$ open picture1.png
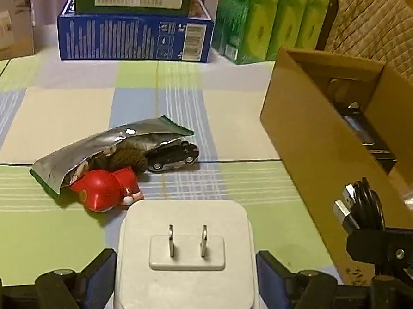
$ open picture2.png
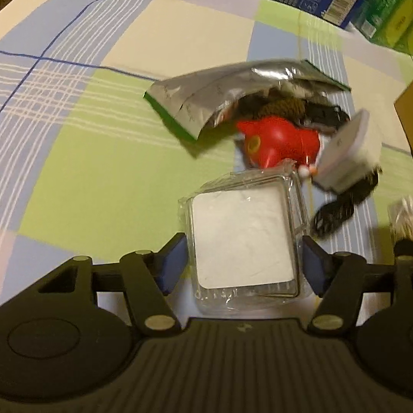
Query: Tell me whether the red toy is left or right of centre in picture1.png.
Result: Left.
